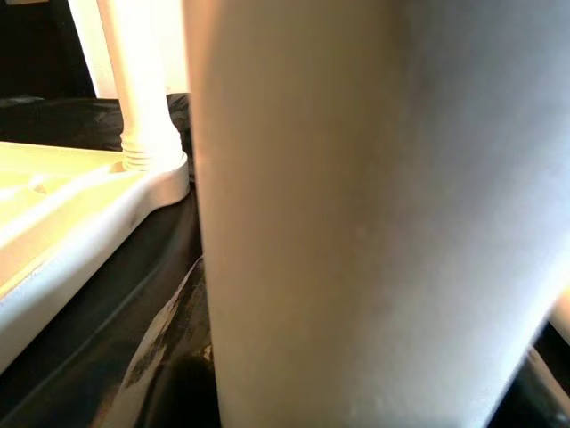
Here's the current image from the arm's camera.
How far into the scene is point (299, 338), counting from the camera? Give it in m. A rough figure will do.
0.06
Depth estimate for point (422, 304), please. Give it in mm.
49
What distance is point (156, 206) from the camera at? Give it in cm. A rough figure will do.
32
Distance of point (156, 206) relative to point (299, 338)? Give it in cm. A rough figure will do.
29
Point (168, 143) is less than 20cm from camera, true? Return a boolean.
False
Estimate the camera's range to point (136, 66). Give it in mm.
267
